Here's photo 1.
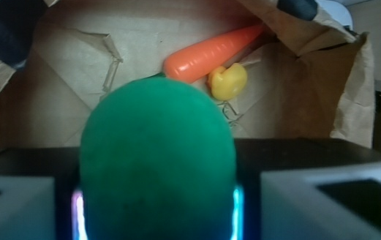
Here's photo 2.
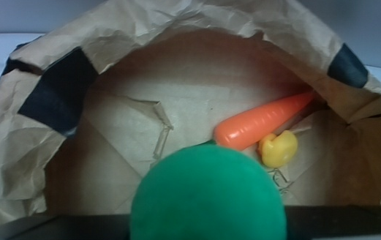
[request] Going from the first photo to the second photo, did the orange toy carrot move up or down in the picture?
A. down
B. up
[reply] A
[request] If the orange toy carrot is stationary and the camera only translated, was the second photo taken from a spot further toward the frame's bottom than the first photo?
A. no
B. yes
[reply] A
